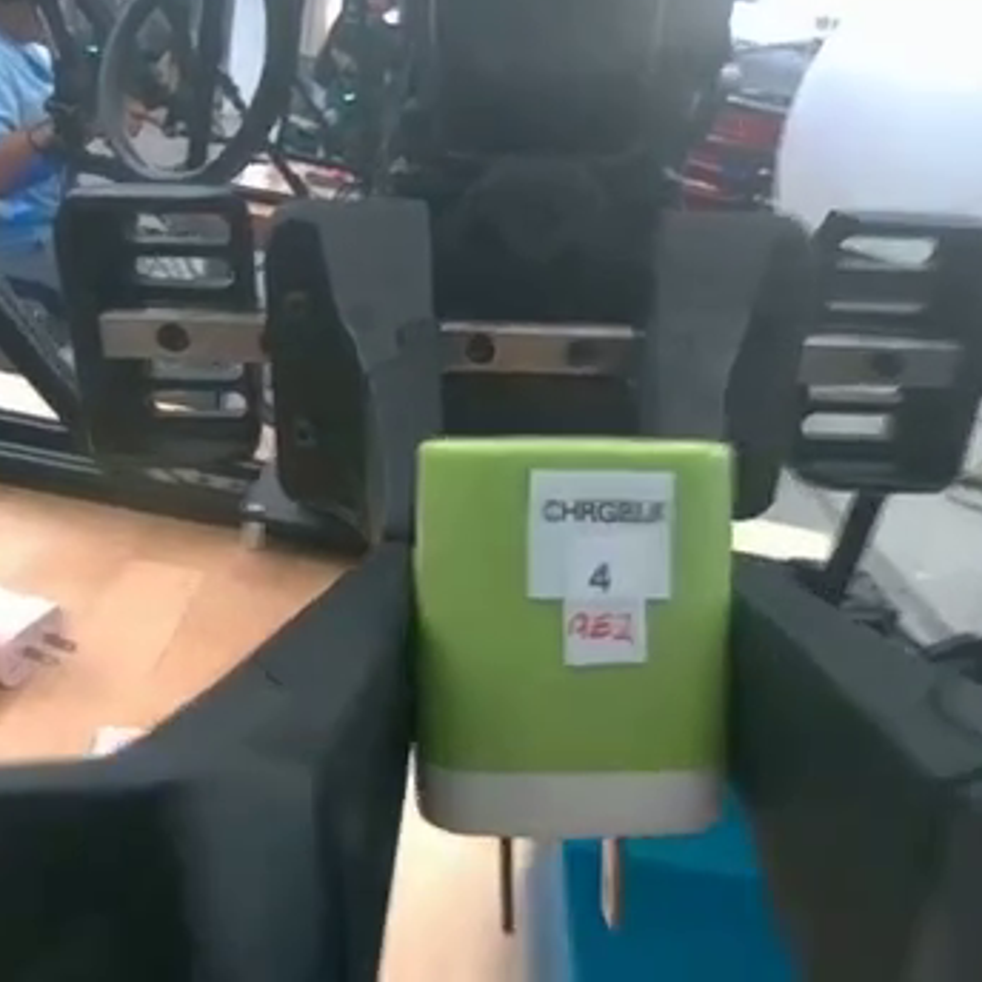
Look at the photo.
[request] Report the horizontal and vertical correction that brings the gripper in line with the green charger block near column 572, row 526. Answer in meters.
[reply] Left 0.003 m, up 0.018 m
